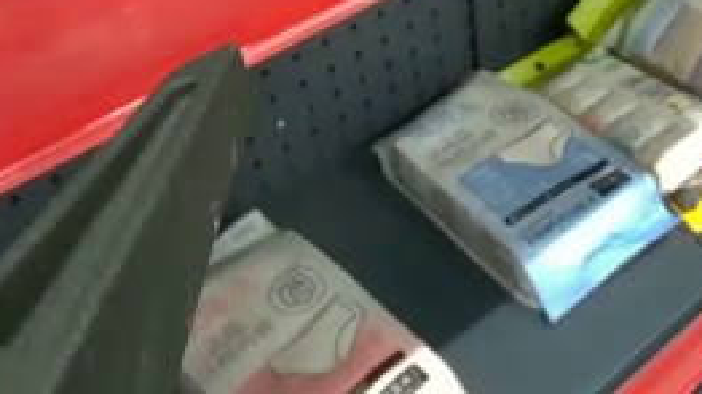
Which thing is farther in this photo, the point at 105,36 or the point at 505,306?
the point at 505,306

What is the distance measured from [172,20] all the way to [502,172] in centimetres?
45.4

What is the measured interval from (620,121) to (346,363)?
276 mm

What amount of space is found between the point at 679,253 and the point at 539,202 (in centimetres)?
11.2

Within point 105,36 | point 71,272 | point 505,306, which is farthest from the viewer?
point 505,306

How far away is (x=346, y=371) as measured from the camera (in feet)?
1.821

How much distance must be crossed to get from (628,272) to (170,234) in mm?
549

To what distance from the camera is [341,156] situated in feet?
2.485

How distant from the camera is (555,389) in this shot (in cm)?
56.8

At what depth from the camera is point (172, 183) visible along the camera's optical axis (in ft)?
0.361

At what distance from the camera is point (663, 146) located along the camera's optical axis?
625 mm

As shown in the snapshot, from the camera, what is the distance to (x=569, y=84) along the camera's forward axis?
705mm

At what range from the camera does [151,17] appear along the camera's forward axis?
0.204 meters

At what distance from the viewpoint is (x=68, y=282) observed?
0.312ft

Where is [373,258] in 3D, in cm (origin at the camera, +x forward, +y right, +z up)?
(66.2, 2.0, -4.5)

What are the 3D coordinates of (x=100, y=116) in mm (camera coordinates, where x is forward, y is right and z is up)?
(205, -53, 18)

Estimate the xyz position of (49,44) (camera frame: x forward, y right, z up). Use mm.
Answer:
(197, -61, 32)

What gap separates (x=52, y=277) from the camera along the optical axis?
9.7cm

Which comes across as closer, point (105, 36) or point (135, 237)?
point (135, 237)

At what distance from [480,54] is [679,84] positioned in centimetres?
18.1

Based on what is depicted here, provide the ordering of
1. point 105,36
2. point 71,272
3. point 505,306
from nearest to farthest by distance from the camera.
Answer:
point 71,272, point 105,36, point 505,306

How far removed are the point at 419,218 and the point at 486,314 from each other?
0.102 meters
